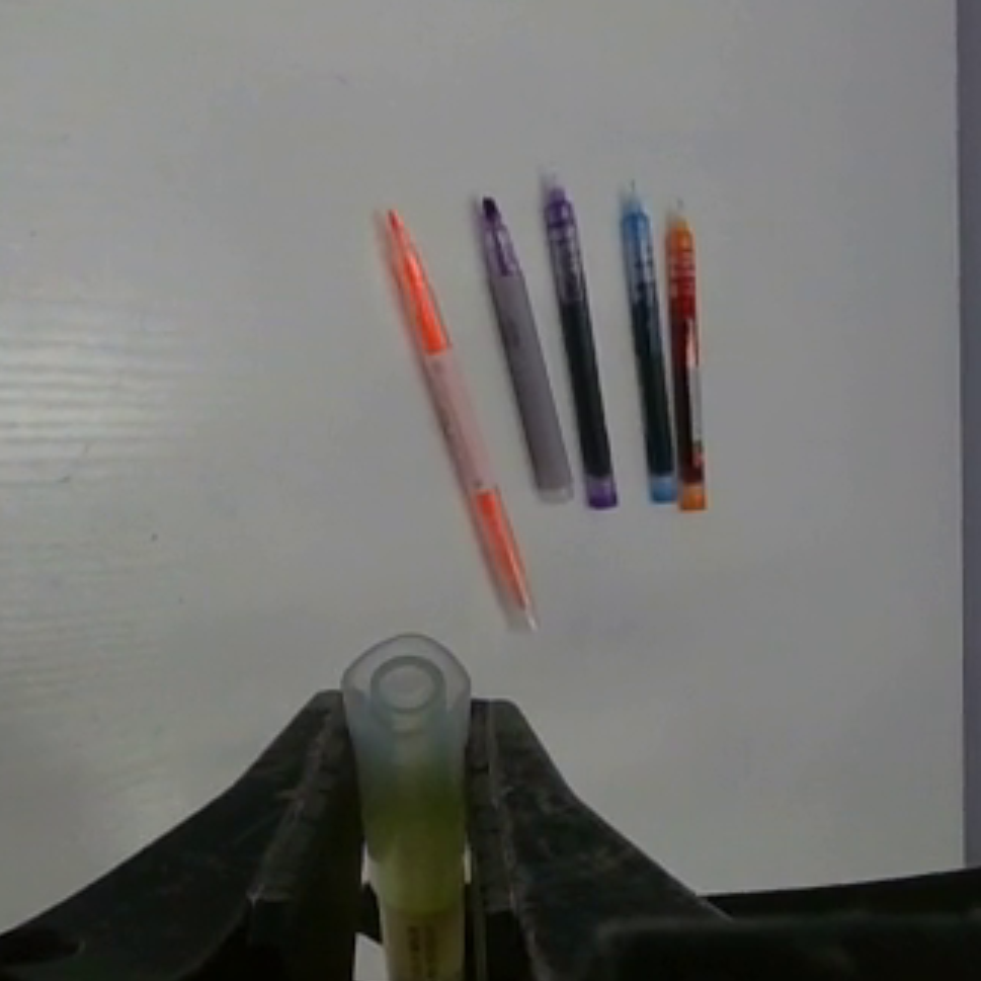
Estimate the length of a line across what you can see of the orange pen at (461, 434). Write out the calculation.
Real span ~ 14.5 cm
Opposite edges: (388, 212), (526, 627)
Span in pixels = sqrt((526 - 388)**2 + (627 - 212)**2) = 437 px
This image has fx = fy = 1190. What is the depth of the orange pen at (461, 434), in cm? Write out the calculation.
Distance = focal length * real span / span in pixels = 1190 * 14.5 / 437 = 39.5 cm
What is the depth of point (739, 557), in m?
0.51
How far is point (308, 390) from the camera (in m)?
0.34
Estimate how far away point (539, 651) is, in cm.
41.9
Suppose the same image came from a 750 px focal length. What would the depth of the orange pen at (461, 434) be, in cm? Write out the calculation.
Distance = focal length * real span / span in pixels = 750 * 14.5 / 437 = 24.9 cm
